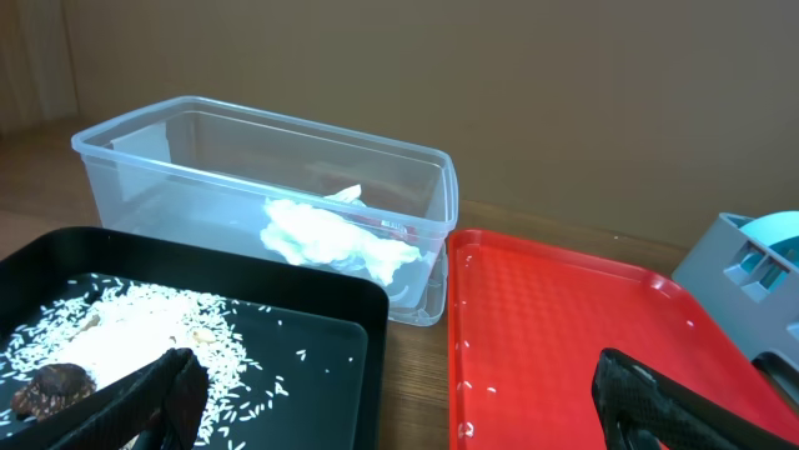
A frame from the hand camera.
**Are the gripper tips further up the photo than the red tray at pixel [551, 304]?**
no

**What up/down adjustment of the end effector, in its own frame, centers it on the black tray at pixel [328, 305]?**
down by 137 mm

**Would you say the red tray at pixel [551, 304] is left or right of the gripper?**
right

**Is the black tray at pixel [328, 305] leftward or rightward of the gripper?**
left

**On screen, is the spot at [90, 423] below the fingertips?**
yes

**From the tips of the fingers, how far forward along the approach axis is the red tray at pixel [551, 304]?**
278 mm

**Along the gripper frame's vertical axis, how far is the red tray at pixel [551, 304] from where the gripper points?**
down by 191 mm

